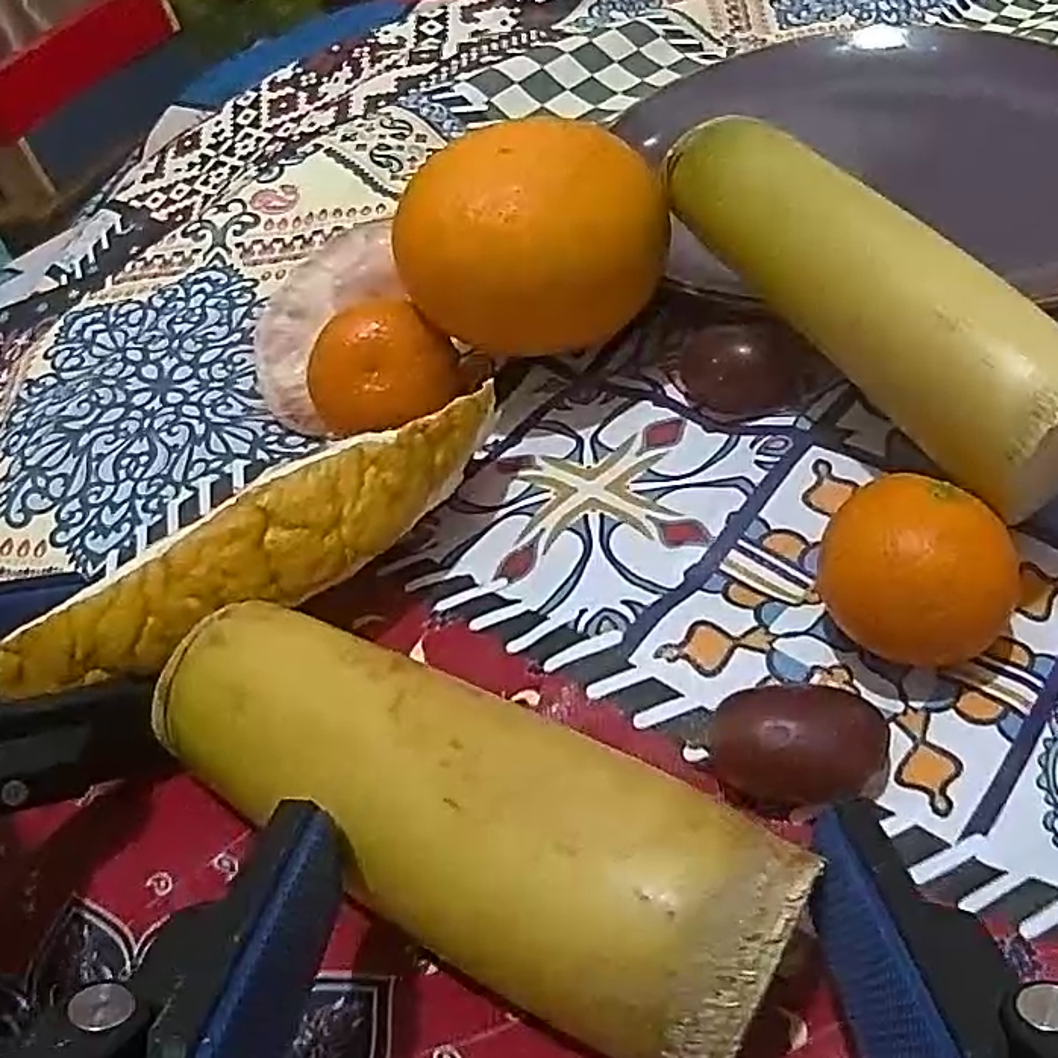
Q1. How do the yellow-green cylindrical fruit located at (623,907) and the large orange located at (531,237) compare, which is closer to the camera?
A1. The yellow-green cylindrical fruit sits closer.

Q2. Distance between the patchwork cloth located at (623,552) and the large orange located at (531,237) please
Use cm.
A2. Roughly 6.8cm in a straight line.

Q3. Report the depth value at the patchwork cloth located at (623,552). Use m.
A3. Looks like 0.178m.

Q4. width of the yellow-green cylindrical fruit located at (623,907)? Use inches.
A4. Roughly 1.3in.

